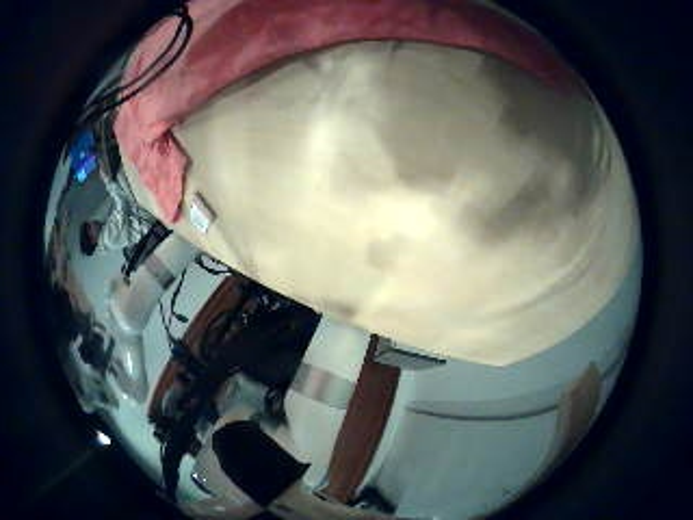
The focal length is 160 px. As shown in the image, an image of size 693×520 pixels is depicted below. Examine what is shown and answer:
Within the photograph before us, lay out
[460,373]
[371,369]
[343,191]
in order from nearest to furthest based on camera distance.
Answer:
[343,191], [460,373], [371,369]

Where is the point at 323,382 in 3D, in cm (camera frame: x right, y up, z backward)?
(-2.4, -17.4, -18.9)

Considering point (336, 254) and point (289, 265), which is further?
point (289, 265)

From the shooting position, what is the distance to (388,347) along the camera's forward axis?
89.1cm

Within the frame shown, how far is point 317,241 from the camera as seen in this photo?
0.13 meters

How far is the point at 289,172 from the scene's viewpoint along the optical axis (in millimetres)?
96

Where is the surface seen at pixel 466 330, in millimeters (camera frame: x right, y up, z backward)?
(149, -88, -152)

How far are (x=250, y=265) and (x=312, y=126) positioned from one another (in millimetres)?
209

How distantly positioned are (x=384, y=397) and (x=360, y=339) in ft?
4.47

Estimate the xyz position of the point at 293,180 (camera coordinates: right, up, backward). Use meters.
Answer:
(-0.031, 0.050, -0.100)

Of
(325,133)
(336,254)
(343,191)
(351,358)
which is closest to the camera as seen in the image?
(325,133)

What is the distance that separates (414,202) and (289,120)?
0.275 ft

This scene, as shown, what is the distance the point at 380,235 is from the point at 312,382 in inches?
8.51

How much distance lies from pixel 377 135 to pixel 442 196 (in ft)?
0.15

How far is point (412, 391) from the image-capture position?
101.1cm

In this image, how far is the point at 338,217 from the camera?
109 mm

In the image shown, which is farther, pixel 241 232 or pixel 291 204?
pixel 241 232

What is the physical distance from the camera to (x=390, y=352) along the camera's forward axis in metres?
0.87

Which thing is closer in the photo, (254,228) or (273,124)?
(273,124)

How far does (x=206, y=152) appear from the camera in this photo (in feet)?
0.33

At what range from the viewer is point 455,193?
7.0cm

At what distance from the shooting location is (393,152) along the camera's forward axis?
2.73 inches

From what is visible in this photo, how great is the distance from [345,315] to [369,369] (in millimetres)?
1420
